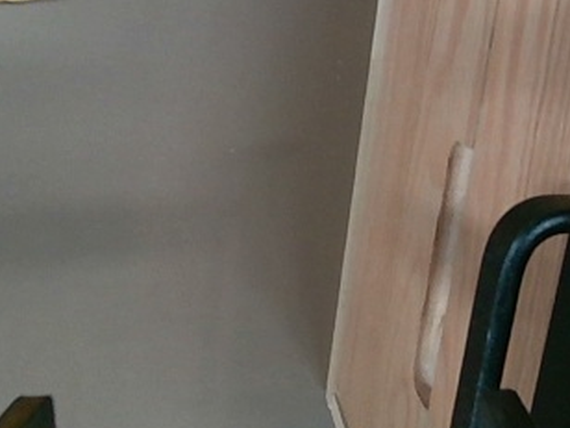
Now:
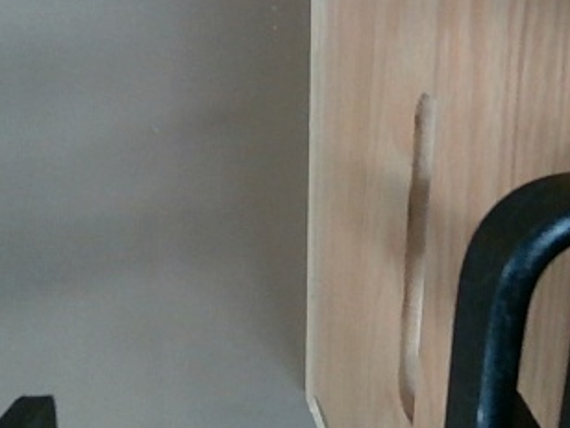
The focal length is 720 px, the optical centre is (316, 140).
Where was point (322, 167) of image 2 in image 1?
[365, 196]
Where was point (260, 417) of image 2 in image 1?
[284, 408]
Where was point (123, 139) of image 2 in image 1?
[205, 155]
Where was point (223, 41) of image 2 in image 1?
[295, 85]
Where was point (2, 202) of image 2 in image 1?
[102, 195]
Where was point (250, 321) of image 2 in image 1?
[287, 321]
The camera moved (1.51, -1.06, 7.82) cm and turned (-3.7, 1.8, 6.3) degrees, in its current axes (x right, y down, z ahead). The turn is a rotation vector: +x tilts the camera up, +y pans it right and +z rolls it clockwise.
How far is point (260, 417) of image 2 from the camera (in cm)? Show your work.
Same point in image 1: (284, 408)
Lens distortion: small
Without the rotation = (284, 408) rotated by (3.7, -1.8, -6.3) degrees = (289, 360)
Disparity in y = 360 - 417 = -57 px
Pixels from centre = 360 - 140 = 220 px
Depth = (focal length × move down - pixels from centre × move ahead) / disparity = (720 × (-1.06) - 220 × 7.82) / (-57) = (-763.2 - 1720.4) / (-57) = -2483.6 / (-57) = 43.6 cm
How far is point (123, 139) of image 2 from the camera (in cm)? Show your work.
Same point in image 1: (205, 155)
Lens distortion: small
Without the rotation = (205, 155) rotated by (3.7, -1.8, -6.3) degrees = (182, 122)
Disparity in x = 182 - 123 = 59 px
Pixels from centre = 182 - 316 = -134 px
Depth = (focal length × move right - pixels from centre × move ahead) / disparity = (720 × 1.51 - (-134) × 7.82) / 59 = (1087.2 - (-1047.88)) / 59 = 2135.08 / 59 = 36.2 cm
